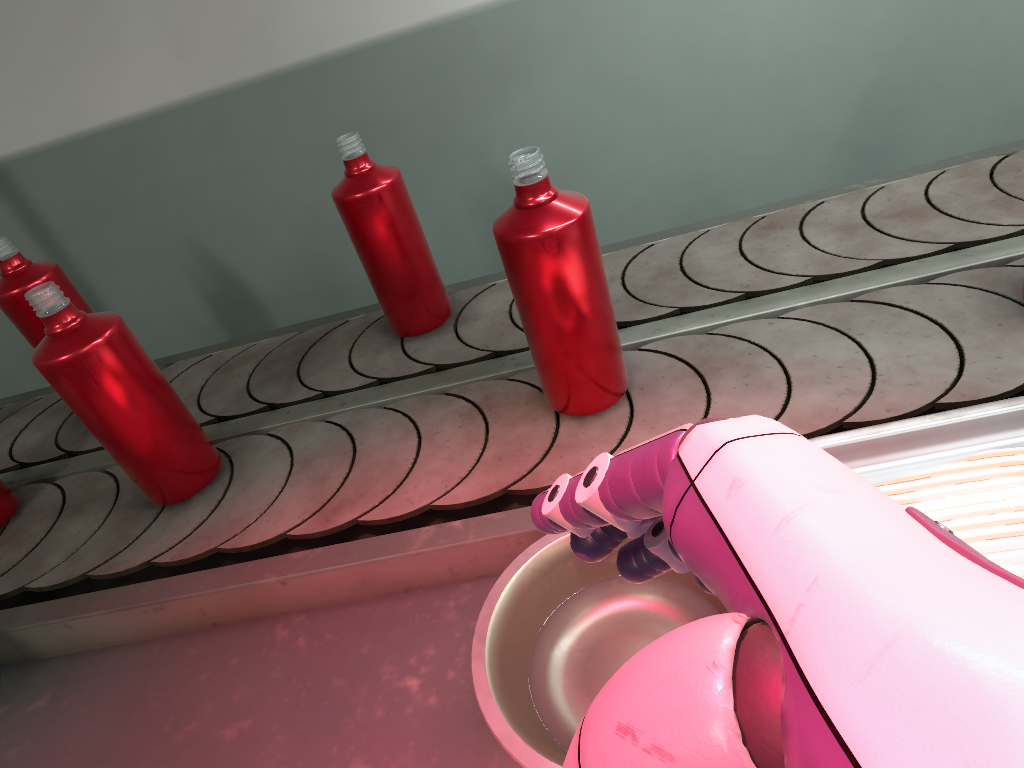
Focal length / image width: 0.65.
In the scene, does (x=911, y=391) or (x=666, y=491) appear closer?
(x=666, y=491)

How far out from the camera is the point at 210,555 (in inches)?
26.69

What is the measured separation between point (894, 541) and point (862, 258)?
2.356 ft

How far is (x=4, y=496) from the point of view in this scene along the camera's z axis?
2.499 feet

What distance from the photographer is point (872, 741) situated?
69mm

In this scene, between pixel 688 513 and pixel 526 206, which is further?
pixel 526 206

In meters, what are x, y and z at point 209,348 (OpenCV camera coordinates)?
(-0.444, -0.052, 0.998)

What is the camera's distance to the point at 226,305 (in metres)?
1.205

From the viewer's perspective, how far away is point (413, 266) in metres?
0.791

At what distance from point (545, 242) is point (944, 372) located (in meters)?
0.344

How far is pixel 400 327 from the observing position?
0.835 meters

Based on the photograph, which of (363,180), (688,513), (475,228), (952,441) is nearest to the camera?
(688,513)

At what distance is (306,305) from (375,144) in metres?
0.322

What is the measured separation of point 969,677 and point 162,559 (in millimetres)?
697

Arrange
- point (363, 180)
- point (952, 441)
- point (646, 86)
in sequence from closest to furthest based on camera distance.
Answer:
1. point (952, 441)
2. point (363, 180)
3. point (646, 86)

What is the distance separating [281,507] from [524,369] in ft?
0.919

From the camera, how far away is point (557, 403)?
0.635 metres

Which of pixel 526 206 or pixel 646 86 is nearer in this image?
pixel 526 206

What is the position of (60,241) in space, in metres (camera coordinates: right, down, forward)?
(-0.752, -0.237, 1.132)

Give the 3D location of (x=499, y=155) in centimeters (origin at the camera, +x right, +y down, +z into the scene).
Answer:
(-1.9, -35.3, 105.1)

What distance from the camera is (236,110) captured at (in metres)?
1.009

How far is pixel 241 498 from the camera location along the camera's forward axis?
26.78 inches

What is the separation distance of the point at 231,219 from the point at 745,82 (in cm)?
82.5
